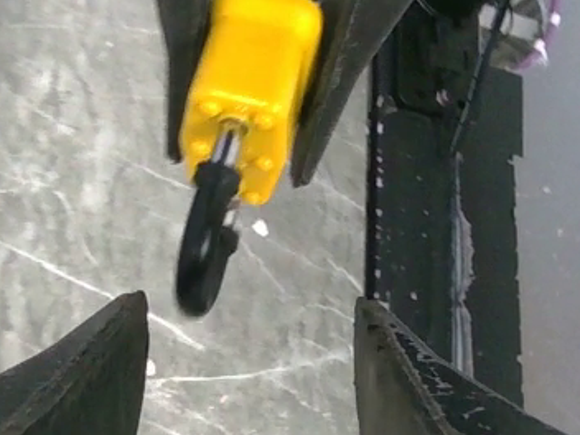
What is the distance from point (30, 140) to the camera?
1.280 ft

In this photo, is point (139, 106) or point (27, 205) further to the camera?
point (139, 106)

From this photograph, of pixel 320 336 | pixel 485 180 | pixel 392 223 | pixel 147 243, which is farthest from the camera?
pixel 485 180

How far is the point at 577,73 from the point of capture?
0.58m

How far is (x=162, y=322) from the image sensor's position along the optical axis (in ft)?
1.31

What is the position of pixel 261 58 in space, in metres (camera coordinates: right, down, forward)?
(-0.007, -0.036, 0.163)

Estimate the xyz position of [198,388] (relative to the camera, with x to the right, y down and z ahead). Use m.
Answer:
(-0.052, 0.096, 0.400)

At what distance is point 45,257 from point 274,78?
0.852 ft

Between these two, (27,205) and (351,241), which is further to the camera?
(351,241)

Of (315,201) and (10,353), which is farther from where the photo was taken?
(315,201)

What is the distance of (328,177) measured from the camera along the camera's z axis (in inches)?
18.27

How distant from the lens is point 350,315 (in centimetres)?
44.9

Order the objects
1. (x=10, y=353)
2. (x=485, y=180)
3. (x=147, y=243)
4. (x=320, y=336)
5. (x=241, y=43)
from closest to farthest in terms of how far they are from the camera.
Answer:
(x=241, y=43) → (x=10, y=353) → (x=147, y=243) → (x=320, y=336) → (x=485, y=180)

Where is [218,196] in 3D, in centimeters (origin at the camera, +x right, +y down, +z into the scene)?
(-1.6, -0.4, 15.4)

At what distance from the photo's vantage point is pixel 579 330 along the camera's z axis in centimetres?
52.1

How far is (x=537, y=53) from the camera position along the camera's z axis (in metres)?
0.56

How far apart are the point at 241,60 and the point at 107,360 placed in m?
0.08

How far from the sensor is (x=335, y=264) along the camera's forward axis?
452 mm

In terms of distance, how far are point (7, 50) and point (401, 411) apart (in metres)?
0.37

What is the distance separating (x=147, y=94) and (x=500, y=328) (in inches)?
11.10

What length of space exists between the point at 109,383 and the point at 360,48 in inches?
4.05

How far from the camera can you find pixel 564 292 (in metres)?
0.52
